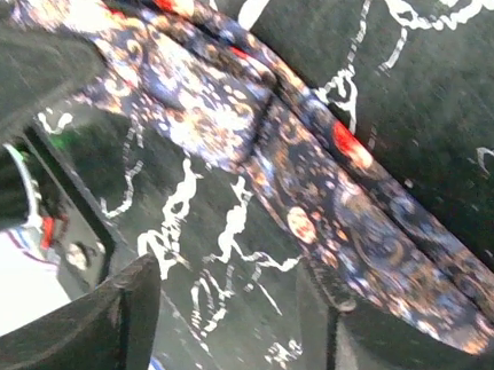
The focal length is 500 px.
The horizontal offset in the image from the tool tip to the patterned fabric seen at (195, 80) is 1.0cm left.
Moving straight along its axis, the tool tip reaches the level of the patterned fabric after 5.6cm.
